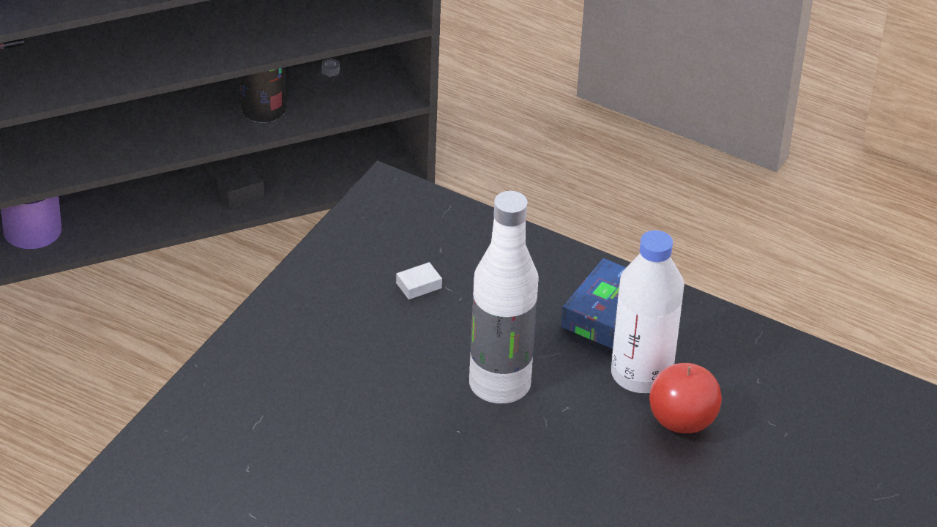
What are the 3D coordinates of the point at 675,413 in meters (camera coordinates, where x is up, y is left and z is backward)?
(-0.141, -0.194, -2.408)

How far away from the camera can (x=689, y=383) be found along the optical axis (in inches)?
94.85

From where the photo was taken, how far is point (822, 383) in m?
2.502

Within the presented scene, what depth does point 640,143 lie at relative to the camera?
403.1 cm

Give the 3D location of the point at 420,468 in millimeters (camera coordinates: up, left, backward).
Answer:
(-192, 45, -2401)

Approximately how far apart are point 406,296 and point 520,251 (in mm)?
243

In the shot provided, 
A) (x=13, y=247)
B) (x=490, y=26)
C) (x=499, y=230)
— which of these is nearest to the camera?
(x=499, y=230)

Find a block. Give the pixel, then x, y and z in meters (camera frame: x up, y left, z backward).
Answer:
[419,280], at (-0.017, 0.049, -2.569)

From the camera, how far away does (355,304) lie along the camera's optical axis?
256.1 cm

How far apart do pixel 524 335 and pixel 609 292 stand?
161 mm

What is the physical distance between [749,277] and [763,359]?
4.249ft

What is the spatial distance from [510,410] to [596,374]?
0.327ft

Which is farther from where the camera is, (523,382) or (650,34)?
(650,34)

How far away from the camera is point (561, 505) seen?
93.42 inches

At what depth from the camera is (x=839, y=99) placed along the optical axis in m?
4.130

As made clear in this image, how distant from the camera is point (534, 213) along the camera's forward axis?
390.0cm

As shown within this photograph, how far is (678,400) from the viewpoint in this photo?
2.405 m

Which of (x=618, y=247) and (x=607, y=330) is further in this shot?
(x=618, y=247)
